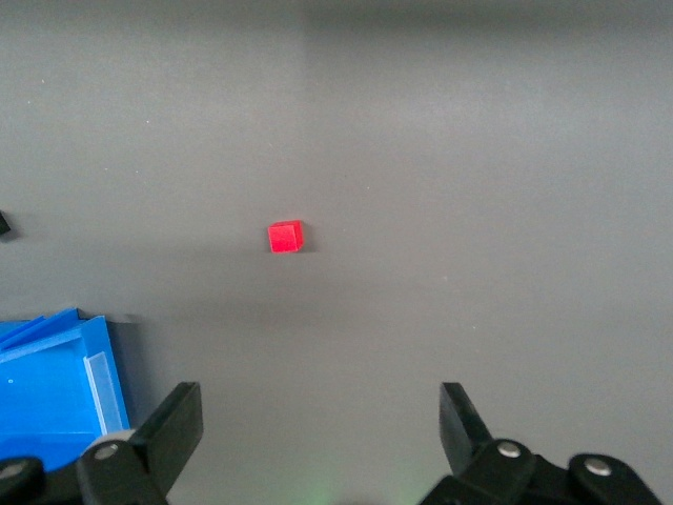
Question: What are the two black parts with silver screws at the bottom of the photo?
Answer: Gripper fingers

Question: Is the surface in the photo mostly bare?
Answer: Yes, most of the grey surface is empty.

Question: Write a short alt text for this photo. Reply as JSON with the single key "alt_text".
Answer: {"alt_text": "A plain grey surface with a few objects on it, seen from above between two black gripper fingers."}

Question: What's the camera depth reading for point (86, 335)? Reply in plain English.
Answer: 56.8 centimetres.

